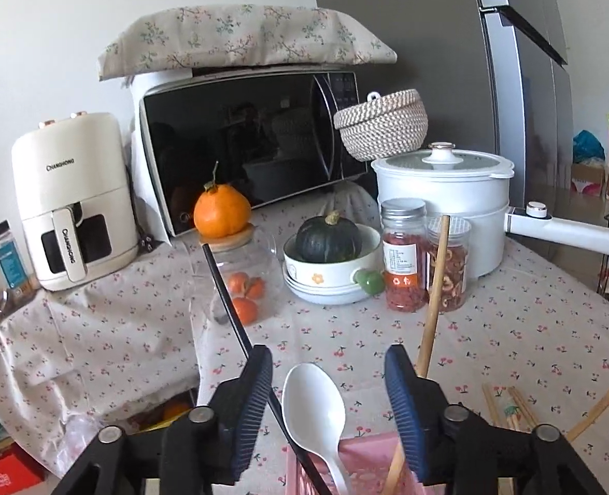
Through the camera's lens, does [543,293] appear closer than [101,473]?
No

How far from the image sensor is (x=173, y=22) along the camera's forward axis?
15.19 inches

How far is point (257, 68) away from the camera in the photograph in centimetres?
52.5

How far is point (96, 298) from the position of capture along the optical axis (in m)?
0.472

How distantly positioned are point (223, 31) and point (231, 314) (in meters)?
0.498

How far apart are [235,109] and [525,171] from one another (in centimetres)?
60.8

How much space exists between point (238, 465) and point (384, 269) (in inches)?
15.09

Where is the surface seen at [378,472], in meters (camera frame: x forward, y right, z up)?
(0.164, 0.045, -0.145)

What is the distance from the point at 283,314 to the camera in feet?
1.519

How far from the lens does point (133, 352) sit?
50.9 centimetres

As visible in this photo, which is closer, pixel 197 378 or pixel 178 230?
pixel 178 230

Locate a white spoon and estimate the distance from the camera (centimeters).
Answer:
(319, 420), 15.7 centimeters

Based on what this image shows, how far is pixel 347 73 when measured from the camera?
2.055 feet

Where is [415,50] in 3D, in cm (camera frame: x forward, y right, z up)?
(65.9, 26.8, 50.8)

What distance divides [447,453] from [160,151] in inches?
20.56

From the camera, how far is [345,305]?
0.461 metres

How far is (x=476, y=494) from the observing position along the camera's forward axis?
0.137ft

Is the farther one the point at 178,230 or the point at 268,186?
the point at 268,186
